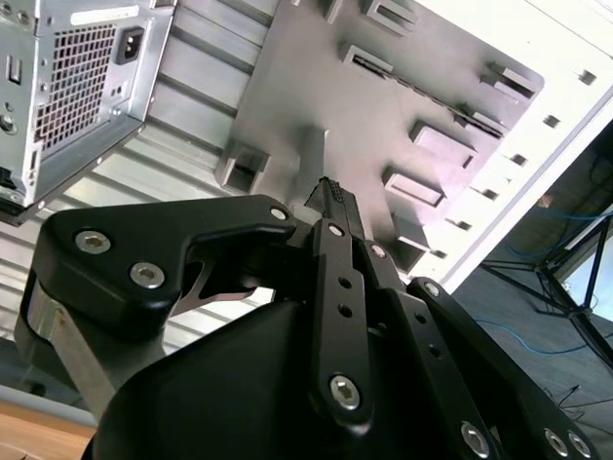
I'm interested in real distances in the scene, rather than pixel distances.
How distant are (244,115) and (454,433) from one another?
30.8 centimetres

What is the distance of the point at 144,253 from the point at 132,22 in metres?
0.251

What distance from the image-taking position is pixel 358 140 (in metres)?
0.339

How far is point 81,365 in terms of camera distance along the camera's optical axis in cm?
7.2

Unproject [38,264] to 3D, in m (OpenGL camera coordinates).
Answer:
(-0.053, -0.007, -0.075)

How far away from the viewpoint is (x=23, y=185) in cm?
19.1

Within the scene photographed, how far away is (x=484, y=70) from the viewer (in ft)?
0.999

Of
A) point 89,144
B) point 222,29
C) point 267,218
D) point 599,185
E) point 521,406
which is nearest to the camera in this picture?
point 521,406

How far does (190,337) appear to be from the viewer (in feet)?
1.599

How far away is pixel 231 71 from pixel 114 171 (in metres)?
0.153

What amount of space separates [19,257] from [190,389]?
18.77 inches

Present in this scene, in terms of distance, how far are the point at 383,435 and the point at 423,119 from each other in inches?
11.86

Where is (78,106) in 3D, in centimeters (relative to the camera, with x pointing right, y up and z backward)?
(-14.4, 7.8, -24.1)

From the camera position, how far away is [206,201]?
106 mm

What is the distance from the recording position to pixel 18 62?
0.519 ft

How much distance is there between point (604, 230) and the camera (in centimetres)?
111.9

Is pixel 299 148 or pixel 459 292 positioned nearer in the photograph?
pixel 299 148

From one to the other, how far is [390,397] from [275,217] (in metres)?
0.059

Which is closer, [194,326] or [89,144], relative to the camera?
[89,144]

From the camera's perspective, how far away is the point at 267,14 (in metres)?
0.295

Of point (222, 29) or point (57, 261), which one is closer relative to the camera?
point (57, 261)

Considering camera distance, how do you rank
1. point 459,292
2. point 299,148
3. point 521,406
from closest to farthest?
point 521,406
point 299,148
point 459,292

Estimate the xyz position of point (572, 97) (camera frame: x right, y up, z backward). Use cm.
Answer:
(22.1, 11.0, -31.9)
